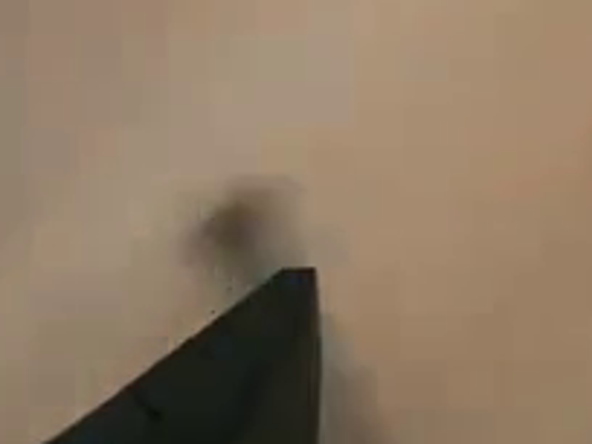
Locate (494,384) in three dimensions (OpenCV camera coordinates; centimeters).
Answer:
(3.3, 2.7, 15.5)

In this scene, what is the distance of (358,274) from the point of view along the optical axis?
0.15 meters

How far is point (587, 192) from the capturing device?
0.16 m

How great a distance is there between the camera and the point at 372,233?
15.4 cm

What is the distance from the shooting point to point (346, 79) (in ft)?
0.51

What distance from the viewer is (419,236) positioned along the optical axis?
0.16 m

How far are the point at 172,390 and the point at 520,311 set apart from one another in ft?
0.31

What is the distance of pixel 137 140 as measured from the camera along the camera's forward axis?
0.483 ft

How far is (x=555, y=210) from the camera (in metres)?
0.16

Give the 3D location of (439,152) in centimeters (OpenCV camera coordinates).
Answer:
(2.5, -1.2, 15.9)

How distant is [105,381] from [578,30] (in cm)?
10.2

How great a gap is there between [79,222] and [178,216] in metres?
0.01

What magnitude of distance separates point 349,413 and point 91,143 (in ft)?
0.19

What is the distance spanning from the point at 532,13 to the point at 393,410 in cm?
7.5

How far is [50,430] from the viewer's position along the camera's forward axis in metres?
0.14

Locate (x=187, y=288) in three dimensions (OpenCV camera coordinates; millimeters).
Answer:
(-16, 10, 146)

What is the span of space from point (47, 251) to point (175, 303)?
2.0 cm

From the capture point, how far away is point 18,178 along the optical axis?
143 mm
